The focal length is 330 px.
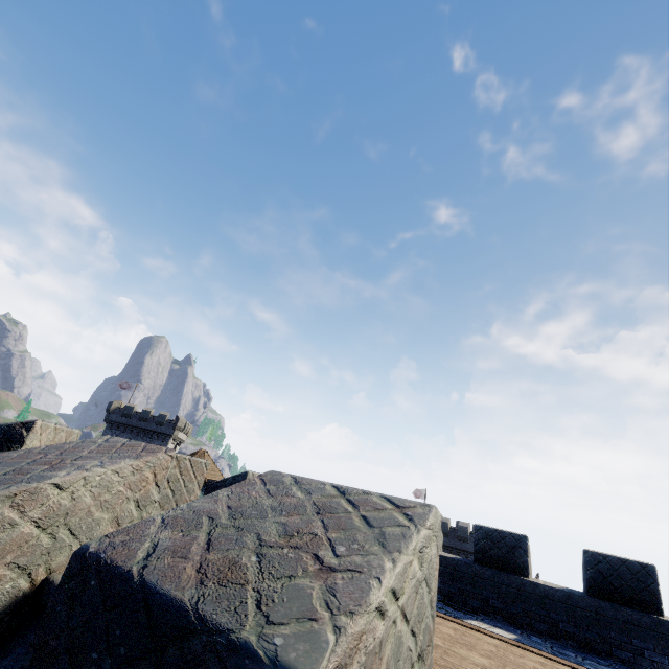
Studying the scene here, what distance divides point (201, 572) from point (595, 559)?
10803 millimetres

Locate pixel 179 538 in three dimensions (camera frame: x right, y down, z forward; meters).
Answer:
(-0.74, 0.98, 1.60)

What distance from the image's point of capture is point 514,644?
21.8ft

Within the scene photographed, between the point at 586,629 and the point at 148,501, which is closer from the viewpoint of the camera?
the point at 148,501

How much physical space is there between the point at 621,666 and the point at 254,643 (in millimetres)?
10429

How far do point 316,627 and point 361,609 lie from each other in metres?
0.17

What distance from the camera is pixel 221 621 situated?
1.09 metres

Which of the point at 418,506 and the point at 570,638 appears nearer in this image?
the point at 418,506

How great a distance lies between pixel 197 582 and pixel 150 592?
166mm

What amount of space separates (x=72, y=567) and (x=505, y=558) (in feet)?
35.4

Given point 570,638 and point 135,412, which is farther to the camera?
point 135,412

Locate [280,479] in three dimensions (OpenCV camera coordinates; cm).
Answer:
(-39, 105, 243)

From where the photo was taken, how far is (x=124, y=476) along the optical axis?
2877 mm

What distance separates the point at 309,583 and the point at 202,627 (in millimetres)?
384

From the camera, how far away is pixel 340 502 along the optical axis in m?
2.02

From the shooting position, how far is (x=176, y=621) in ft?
3.67

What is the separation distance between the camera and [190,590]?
4.06 ft

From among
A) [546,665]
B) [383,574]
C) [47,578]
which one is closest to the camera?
[383,574]

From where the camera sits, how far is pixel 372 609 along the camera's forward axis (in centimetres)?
117

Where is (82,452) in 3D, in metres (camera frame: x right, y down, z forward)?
(-2.42, 1.13, 3.21)

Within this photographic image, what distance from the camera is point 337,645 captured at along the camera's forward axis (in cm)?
101

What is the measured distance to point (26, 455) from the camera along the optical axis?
10.2 ft

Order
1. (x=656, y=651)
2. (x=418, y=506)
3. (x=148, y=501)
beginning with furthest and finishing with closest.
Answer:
(x=656, y=651), (x=148, y=501), (x=418, y=506)
